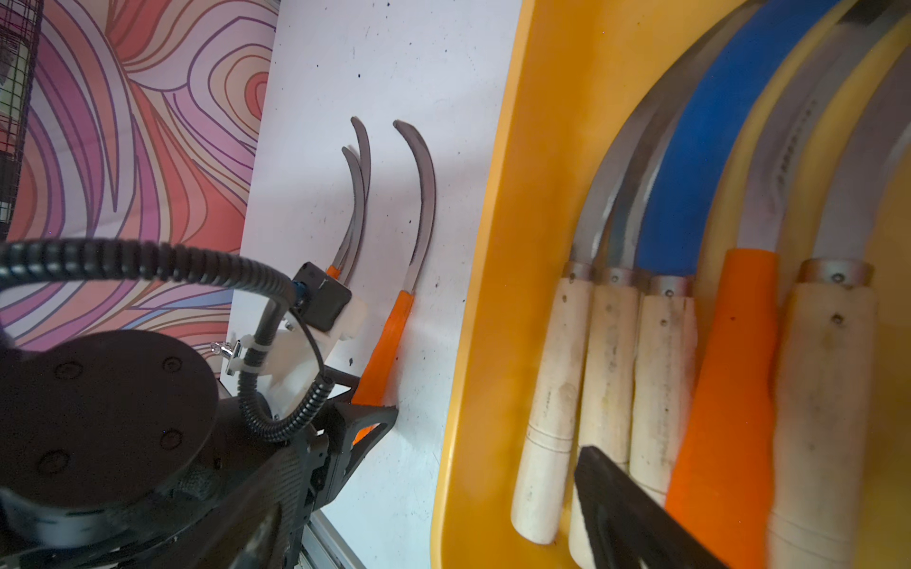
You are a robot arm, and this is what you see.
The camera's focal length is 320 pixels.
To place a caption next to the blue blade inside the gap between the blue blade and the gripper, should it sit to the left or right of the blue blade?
left
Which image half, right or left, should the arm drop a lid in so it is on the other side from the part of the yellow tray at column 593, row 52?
left
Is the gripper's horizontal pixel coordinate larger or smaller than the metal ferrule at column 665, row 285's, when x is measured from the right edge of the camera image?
larger
